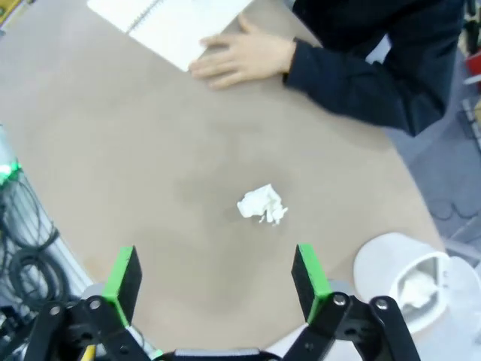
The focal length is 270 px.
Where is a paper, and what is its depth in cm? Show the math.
Location: (261, 202)
Opposite edges: (247, 217), (279, 197)
Apparent size = √((279 − 247)² + (217 − 197)²) = 38 px
True size ≈ 6.0 cm
Depth = focal length × true size / apparent size = 270 × 6.0 / 38 = 42.6 cm
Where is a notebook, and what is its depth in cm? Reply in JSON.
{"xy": [169, 26], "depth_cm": 41.1}
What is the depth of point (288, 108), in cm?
43.0
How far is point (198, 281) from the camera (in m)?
0.45
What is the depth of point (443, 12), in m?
0.26
